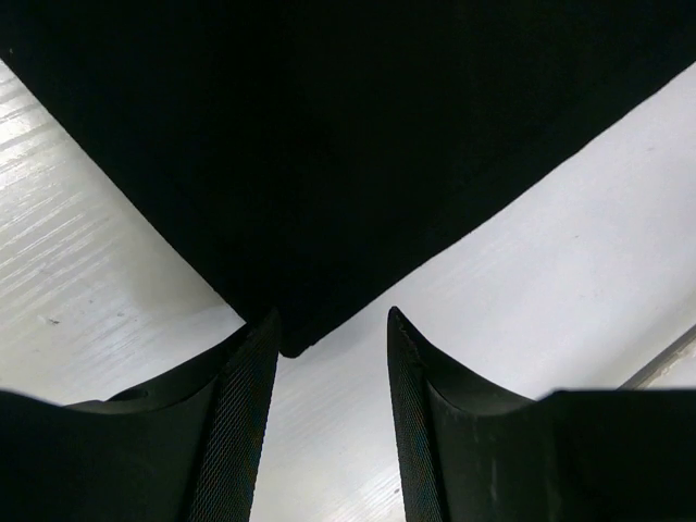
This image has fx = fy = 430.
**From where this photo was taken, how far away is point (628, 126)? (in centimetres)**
Point (628, 126) sits about 20.8 centimetres away.

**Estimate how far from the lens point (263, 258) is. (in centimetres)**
It's about 15.1 centimetres away.

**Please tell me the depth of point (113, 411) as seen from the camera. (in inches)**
Roughly 2.5 inches.

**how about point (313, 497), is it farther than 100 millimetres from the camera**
Yes

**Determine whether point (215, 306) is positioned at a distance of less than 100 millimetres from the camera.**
No

